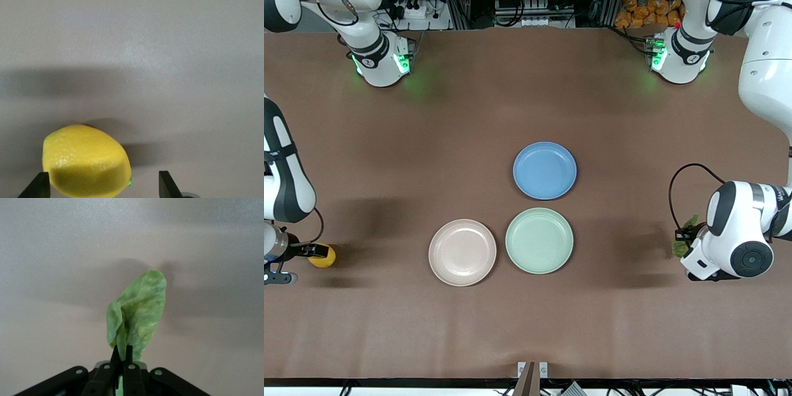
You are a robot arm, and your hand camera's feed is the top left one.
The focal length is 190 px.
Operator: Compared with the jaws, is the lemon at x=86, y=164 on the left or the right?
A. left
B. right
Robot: A. left
